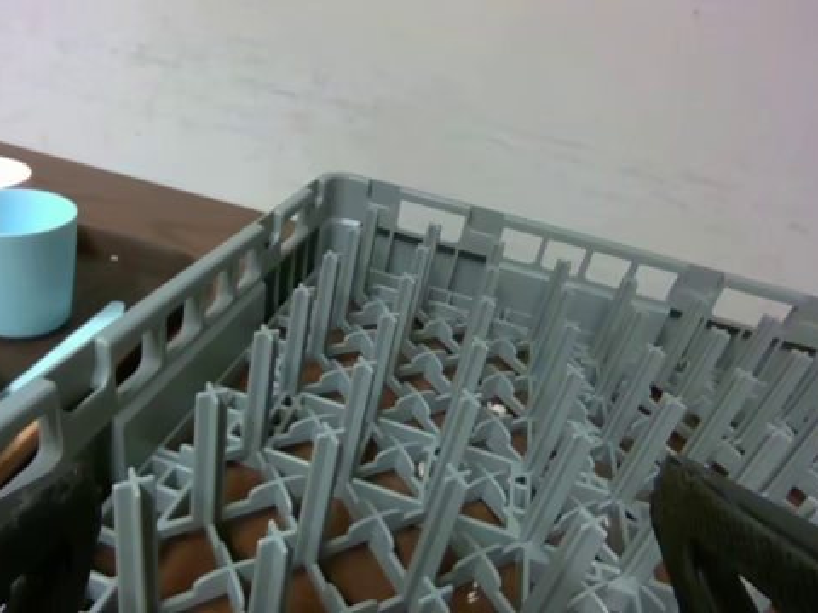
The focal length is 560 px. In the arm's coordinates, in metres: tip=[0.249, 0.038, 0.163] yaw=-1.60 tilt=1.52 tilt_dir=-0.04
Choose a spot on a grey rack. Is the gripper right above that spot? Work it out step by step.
Grey rack: at (515, 424)
Where the gripper would land: below the picture
Error right in the picture ≈ 0.120 m
Error up in the picture ≈ 0.225 m
Picture right, in the arm's axes = (cos(yaw), sin(yaw)) = (cos(-1.60), sin(-1.60)) = (-0.029, -1.000)
Picture up, in the arm's axes = (-sin(yaw), cos(yaw)) = (1.000, -0.029)
Move = error right × picture right + error up × picture up = 0.120 × (-0.029, -1.000) + 0.225 × (1.000, -0.029) = (0.222, -0.127) m
Target = tip + move = (0.249, 0.038) + (0.222, -0.127) = (0.471, -0.089) m
Distance to move = √(0.222² + (-0.127)²) = 0.256 m
Lined up (within 0.02 m)? 0.256 ≥ 0.02, so no
